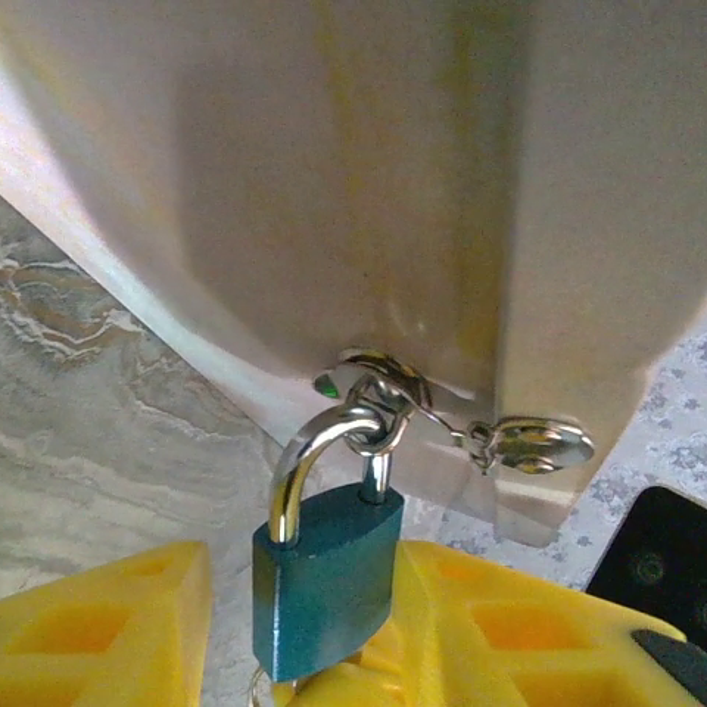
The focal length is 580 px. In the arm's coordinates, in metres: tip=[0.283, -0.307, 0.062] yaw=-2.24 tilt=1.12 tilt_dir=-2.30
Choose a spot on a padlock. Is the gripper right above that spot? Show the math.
Padlock: at (323, 578)
Going straight down, the gripper lands at: (301, 571)
Gap right in the image ≈ -0.003 m
Gap up in the image ≈ 0.004 m
Image right, in the arm's axes = (cos(yaw), sin(yaw)) = (cos(-2.24), sin(-2.24)) = (-0.620, -0.784)
Image up, in the arm's axes = (-sin(yaw), cos(yaw)) = (0.784, -0.620)
Move = gap right * image right + gap up * image up = -0.003 * (-0.620, -0.784) + 0.004 * (0.784, -0.620) = (0.005, 0.000) m
Target = tip + move = (0.283, -0.307) + (0.005, 0.000) = (0.288, -0.307) m
Distance to move = sqrt(0.005^2 + 0.000^2) = 0.005 m
Lined up (within 0.02 m)? 0.005 < 0.02, so yes
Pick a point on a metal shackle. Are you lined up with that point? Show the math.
Metal shackle: at (352, 419)
Going straight down, the gripper lands at: (301, 571)
Gap right in the image ≈ 0.009 m
Gap up in the image ≈ 0.025 m
Image right, in the arm's axes = (cos(yaw), sin(yaw)) = (cos(-2.24), sin(-2.24)) = (-0.620, -0.784)
Image up, in the arm's axes = (-sin(yaw), cos(yaw)) = (0.784, -0.620)
Move = gap right * image right + gap up * image up = 0.009 * (-0.620, -0.784) + 0.025 * (0.784, -0.620) = (0.014, -0.023) m
Target = tip + move = (0.283, -0.307) + (0.014, -0.023) = (0.297, -0.330) m
Distance to move = sqrt(0.014^2 + (-0.023)^2) = 0.027 m
Lined up (within 0.02 m)? 0.027 >= 0.02, so no
